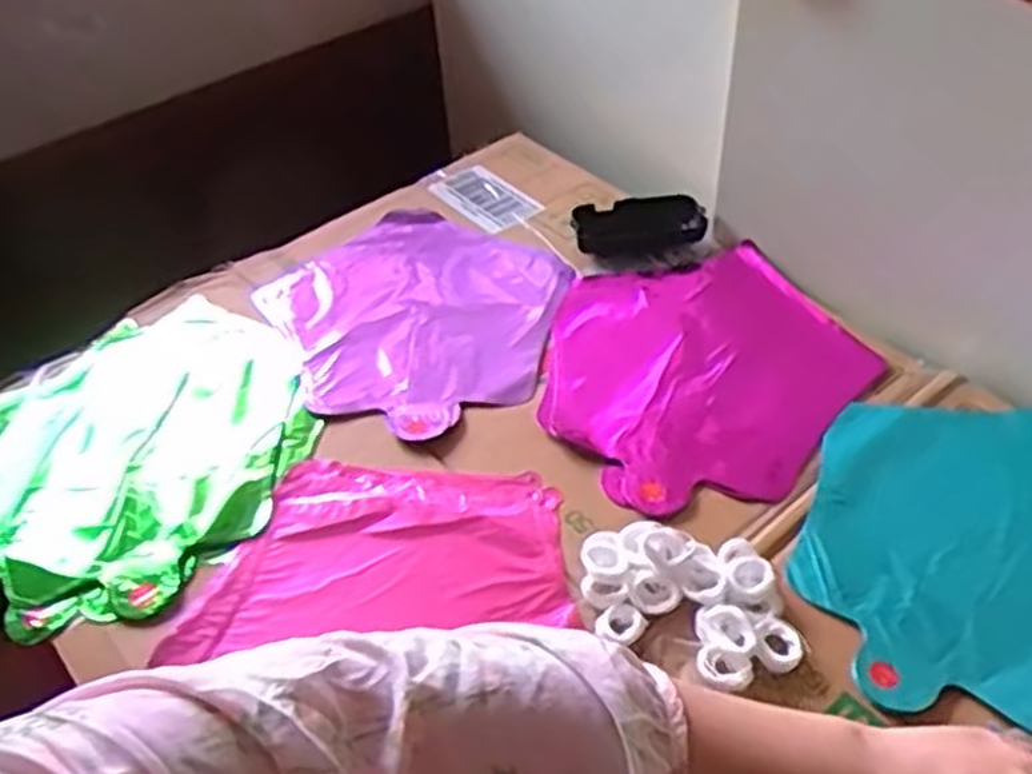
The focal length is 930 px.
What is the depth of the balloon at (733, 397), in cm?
67.8
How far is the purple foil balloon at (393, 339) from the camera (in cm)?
73.5
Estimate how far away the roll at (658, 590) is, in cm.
53.3
